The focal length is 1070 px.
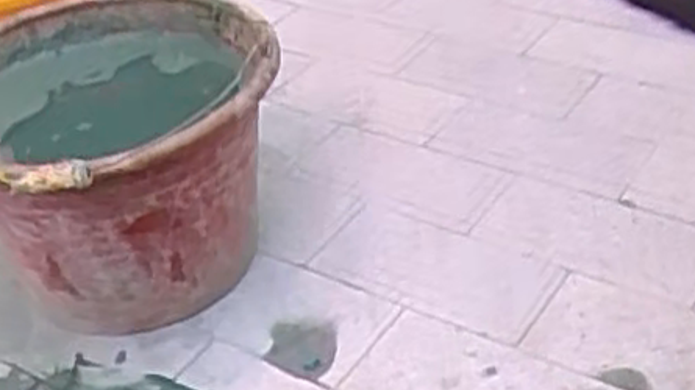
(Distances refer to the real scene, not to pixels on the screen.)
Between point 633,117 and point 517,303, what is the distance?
29.6 centimetres

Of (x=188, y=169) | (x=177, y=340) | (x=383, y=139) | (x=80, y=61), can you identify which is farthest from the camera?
(x=383, y=139)

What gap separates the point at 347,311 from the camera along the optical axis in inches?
34.95

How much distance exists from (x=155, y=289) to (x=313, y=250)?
16.0 cm

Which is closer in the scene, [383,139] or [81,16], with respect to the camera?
[81,16]

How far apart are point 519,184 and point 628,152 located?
11.2 centimetres

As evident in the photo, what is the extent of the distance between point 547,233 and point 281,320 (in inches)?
9.76

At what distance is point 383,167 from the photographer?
3.498 ft

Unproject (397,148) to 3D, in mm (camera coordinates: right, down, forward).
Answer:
(51, -47, 1093)

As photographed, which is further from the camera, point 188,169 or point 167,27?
point 167,27

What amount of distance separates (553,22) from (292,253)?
0.53m

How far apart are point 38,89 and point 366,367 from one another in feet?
1.31

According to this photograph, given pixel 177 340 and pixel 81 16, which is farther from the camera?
pixel 81 16

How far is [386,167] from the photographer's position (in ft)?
3.50

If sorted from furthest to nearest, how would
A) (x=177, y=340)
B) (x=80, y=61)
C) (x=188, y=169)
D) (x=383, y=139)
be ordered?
1. (x=383, y=139)
2. (x=80, y=61)
3. (x=177, y=340)
4. (x=188, y=169)

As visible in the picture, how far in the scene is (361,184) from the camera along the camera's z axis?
1.05 meters

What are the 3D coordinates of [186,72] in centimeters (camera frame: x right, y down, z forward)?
(-14.4, -11.0, 95.8)

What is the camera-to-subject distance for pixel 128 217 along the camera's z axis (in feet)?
2.67

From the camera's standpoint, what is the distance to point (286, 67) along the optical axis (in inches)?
49.88

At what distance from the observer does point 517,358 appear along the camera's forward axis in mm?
829

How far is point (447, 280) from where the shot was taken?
2.959 feet

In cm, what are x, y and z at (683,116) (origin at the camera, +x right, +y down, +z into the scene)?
(34.3, -8.0, 107.4)

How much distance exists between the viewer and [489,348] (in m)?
0.84
